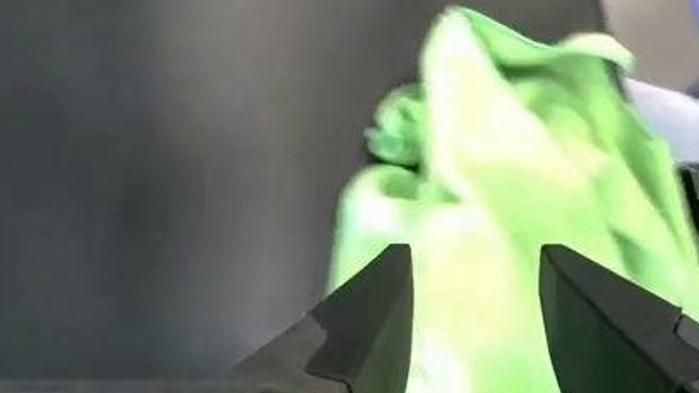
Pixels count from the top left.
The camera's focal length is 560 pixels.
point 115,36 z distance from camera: 10.7 inches.
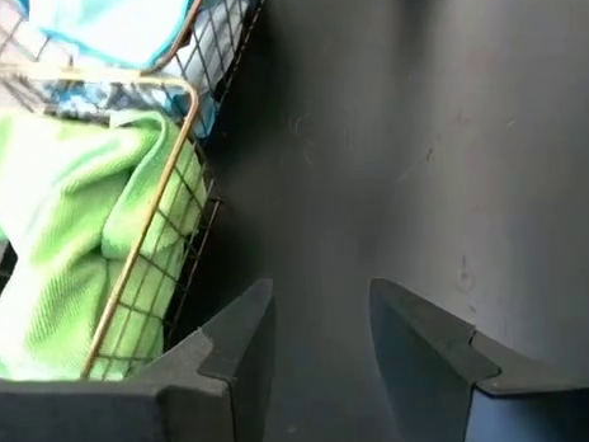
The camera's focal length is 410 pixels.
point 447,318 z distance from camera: 3.2 inches.
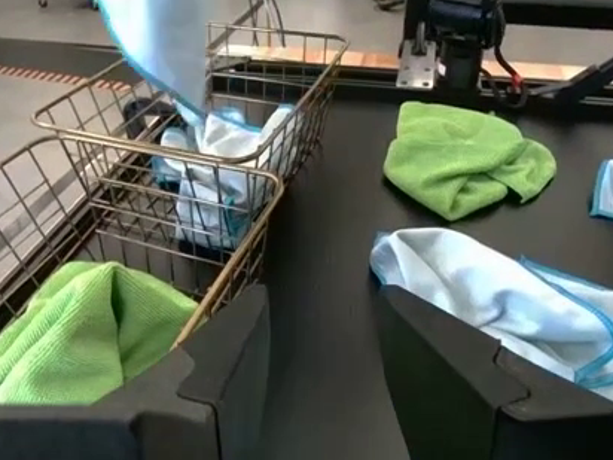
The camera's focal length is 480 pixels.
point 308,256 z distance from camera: 17.5 inches.
